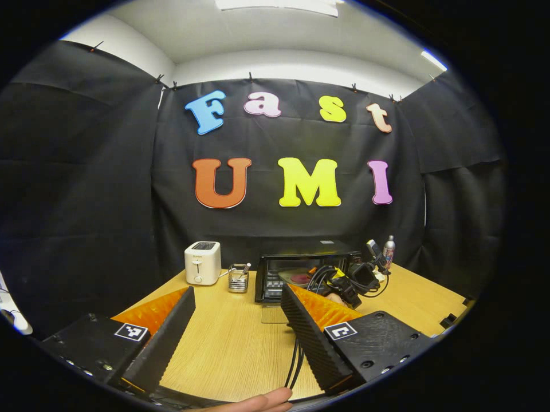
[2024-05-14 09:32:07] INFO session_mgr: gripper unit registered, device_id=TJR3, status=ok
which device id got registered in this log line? TJR3
Give me the direct distance from the spot at (308, 161) to the wooden table at (230, 343). Measured point to point, the spot at (308, 161) and the wooden table at (230, 343) are 36.7 inches apart.
Which of the white toaster at (202, 262) or the wooden table at (230, 343) is the shorter distance from the camera? Of the white toaster at (202, 262) and the wooden table at (230, 343), nearest the camera position is the wooden table.
From this vantage point, how far off is the spot at (96, 188)? Looking through the camera, the spot at (96, 188) is about 18.6 inches away.
How far does the camera sit from the spot at (189, 159)? From the lens, the spot at (189, 159) is about 34.1 inches away.
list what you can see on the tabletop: toaster, metallic item, black appliance, cables, bottle
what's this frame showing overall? A fisheye view past two black and orange gripper jaws of a wooden table with assorted items on it, in front of black curtains with colourful letters.
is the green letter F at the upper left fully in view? It's fully in view, but the F is blue.
